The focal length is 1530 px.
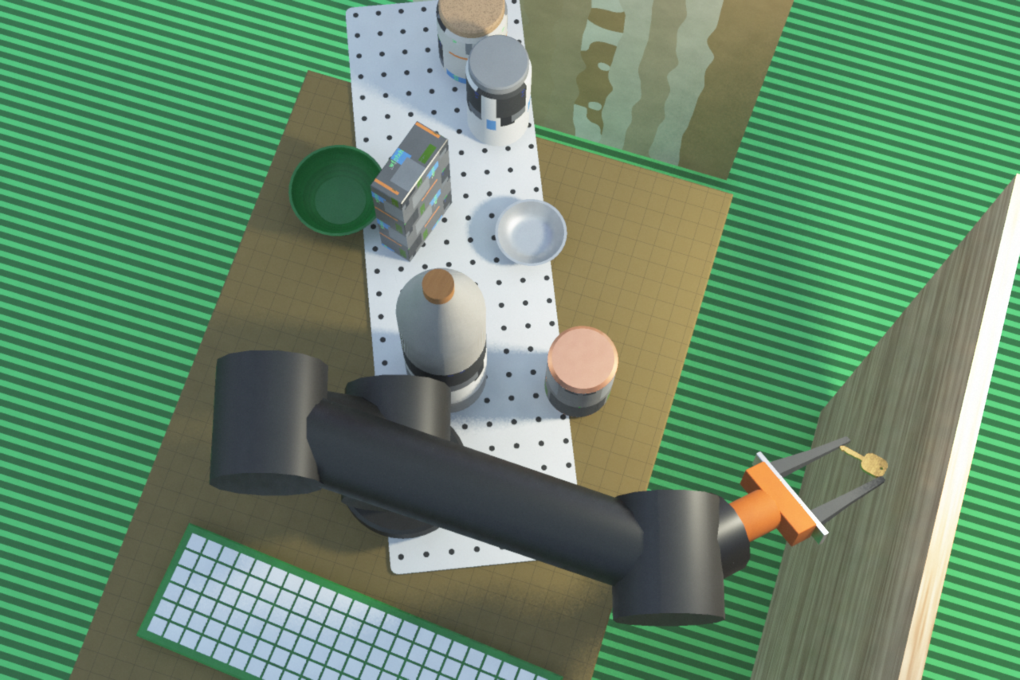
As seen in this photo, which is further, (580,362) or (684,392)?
(684,392)

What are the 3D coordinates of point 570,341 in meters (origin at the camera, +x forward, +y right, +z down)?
(1.614, 0.063, 0.001)

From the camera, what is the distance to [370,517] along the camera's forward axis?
1632 millimetres

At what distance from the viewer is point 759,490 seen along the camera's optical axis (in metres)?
1.538

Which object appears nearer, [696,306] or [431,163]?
[431,163]

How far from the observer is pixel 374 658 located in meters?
1.610

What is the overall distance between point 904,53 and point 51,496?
162.3cm

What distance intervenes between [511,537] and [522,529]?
1.4cm

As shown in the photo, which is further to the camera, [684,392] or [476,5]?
[684,392]

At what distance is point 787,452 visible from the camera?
8.100 feet

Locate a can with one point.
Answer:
(580, 371)

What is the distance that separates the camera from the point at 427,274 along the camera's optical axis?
4.664 ft

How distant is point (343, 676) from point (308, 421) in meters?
0.329

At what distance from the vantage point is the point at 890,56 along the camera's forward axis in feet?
8.791

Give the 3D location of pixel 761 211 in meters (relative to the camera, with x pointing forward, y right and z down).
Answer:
(2.591, 0.425, -0.217)

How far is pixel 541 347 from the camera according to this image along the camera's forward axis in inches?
67.99

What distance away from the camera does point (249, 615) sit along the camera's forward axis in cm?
162.4

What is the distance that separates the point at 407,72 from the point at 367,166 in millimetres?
139

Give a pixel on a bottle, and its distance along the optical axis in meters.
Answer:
(445,332), 1.461 meters
